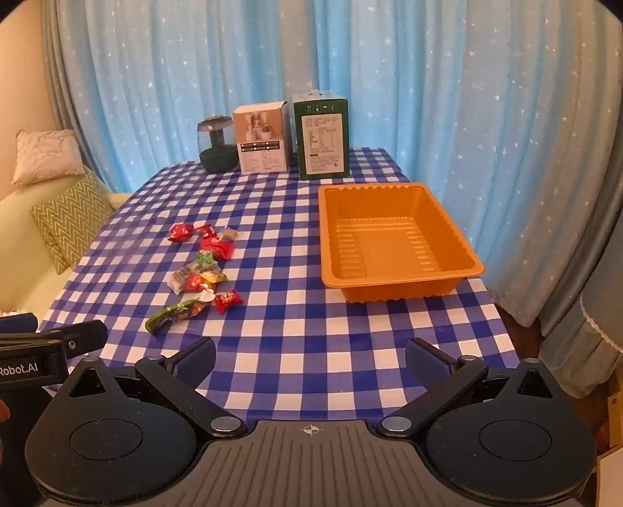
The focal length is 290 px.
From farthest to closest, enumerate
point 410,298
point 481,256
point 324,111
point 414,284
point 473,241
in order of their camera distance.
1. point 481,256
2. point 473,241
3. point 324,111
4. point 410,298
5. point 414,284

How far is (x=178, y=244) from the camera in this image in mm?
533

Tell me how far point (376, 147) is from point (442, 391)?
3.154ft

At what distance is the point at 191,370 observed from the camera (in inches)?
3.88

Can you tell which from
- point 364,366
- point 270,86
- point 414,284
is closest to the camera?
point 364,366

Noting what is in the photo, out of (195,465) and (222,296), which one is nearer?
(195,465)

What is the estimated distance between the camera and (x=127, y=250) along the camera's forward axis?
53.2cm

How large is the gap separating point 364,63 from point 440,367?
91.5cm

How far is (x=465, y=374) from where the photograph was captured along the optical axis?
0.074 metres

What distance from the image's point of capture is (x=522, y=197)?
885 mm

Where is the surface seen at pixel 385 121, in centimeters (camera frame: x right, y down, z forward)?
(24.4, -47.8, 83.6)

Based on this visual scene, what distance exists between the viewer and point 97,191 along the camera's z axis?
1.136m

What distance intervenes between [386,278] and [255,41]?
0.964 metres

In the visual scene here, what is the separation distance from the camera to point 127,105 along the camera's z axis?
3.357 feet

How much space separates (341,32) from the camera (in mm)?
702

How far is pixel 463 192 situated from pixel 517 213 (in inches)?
11.23

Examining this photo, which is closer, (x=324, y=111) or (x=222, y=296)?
(x=222, y=296)

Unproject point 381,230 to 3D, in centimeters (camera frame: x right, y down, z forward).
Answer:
(13.1, -7.1, 52.0)

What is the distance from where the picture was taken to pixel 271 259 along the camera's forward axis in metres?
0.480

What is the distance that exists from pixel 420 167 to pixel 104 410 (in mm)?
1074

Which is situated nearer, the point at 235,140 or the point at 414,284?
the point at 414,284

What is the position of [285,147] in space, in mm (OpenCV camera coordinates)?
(-65, -325, 731)

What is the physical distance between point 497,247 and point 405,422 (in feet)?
4.218
